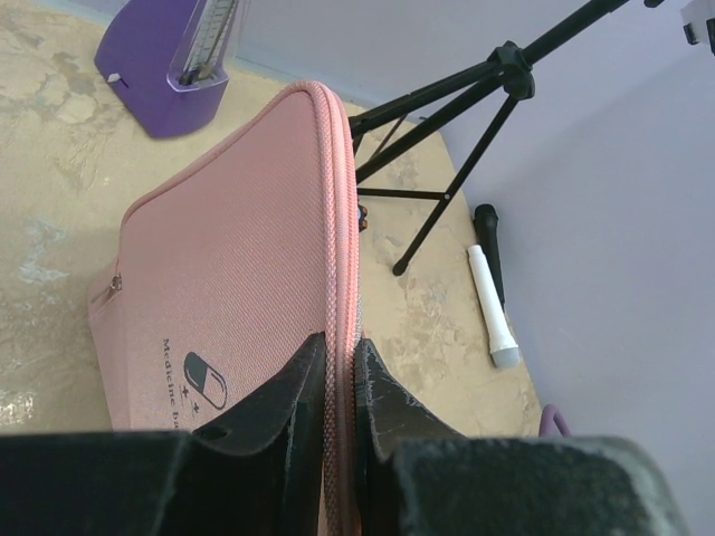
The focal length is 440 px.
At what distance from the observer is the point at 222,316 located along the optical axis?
192mm

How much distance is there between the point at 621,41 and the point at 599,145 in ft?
0.562

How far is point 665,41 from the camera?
2.263 feet

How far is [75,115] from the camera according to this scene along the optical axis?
41.5cm

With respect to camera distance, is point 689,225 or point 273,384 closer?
point 273,384

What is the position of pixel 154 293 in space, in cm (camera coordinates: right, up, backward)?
(-11.7, -1.2, -24.2)

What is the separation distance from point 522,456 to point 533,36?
0.901 meters

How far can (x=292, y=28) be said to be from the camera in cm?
60.5

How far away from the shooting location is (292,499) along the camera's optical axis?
0.072 meters

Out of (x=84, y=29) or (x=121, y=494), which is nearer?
(x=121, y=494)

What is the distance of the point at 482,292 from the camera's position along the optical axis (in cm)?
80.2

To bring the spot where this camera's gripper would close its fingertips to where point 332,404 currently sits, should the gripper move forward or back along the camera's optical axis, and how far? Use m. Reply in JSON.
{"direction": "back", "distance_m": 0.023}

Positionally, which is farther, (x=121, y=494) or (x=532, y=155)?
(x=532, y=155)

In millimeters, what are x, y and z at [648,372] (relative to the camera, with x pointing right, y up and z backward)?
(484, -172, -734)

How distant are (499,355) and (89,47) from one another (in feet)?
2.352

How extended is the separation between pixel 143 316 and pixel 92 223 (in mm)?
199

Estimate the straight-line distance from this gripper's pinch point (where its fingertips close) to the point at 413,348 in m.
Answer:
0.507

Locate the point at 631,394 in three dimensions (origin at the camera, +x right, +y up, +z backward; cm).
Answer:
(46.7, -21.5, -75.3)

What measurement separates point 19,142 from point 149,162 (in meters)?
0.108

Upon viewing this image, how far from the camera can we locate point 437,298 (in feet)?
2.385

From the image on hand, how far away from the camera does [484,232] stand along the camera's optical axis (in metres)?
0.879

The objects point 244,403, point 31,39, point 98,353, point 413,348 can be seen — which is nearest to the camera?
point 244,403

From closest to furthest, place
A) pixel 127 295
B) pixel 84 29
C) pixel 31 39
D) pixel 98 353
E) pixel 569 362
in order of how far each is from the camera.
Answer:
pixel 127 295, pixel 98 353, pixel 31 39, pixel 84 29, pixel 569 362

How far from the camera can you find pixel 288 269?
165 millimetres

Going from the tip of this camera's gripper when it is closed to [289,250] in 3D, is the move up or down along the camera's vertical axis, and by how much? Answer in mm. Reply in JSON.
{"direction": "up", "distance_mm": 32}

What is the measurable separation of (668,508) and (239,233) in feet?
0.601

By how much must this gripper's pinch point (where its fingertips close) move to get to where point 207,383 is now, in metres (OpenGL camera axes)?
(-0.063, -0.027, -0.049)
